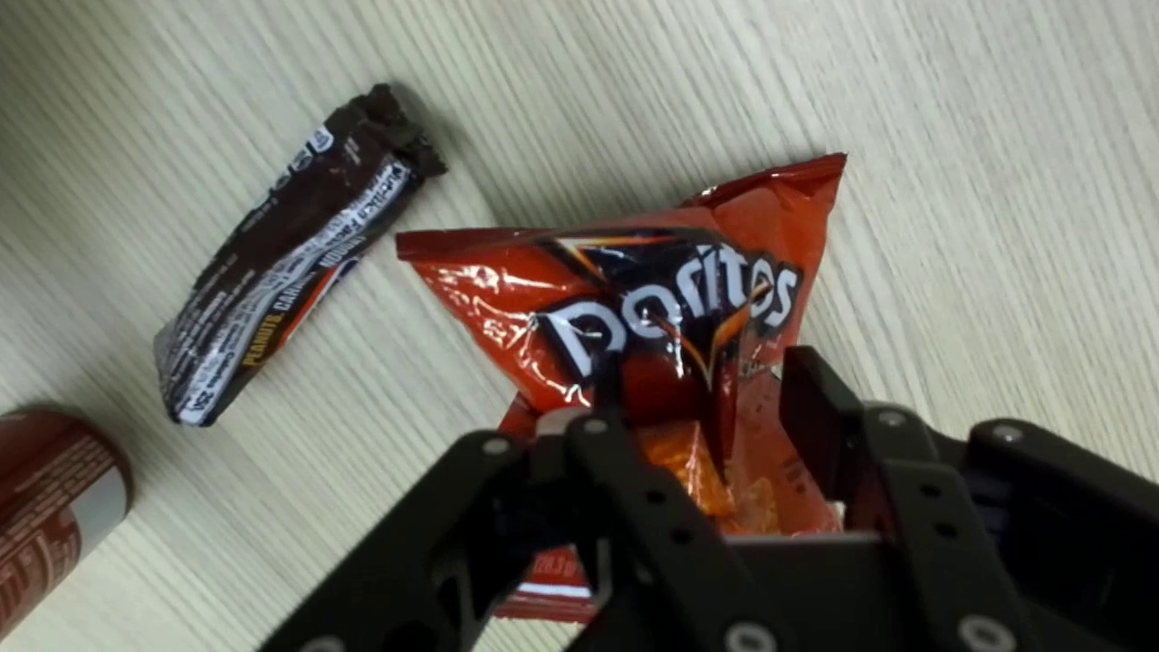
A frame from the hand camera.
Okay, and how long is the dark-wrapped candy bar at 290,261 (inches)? 4.6 inches
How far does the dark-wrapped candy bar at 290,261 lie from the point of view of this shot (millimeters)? 197 millimeters
